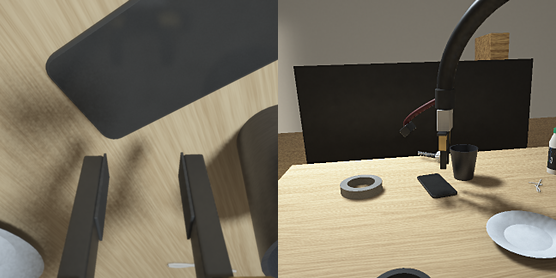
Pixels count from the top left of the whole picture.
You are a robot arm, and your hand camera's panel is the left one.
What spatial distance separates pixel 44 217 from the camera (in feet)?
0.882

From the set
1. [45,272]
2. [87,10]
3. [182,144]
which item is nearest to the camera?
[87,10]

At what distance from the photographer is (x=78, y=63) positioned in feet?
0.515

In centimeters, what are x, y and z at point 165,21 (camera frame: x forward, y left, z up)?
(14.2, -1.4, 6.2)

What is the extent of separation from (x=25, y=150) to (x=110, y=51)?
0.110 meters

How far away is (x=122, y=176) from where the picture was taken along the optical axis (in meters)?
0.231

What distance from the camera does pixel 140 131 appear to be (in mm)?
199

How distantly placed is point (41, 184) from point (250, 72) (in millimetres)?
188

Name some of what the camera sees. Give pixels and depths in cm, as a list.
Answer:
- phone (175, 55): 15.4 cm

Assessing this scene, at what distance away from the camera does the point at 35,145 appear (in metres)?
0.209

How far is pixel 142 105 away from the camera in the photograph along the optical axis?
17.5 centimetres

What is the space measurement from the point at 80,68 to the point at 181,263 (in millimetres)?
270

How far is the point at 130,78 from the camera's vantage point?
0.163 meters

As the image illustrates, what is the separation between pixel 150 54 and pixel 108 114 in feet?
0.162

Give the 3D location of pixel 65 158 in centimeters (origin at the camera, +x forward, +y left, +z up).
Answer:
(21.7, 5.9, -1.5)

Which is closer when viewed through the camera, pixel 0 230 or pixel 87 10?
pixel 87 10

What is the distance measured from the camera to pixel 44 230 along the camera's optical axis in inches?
11.16
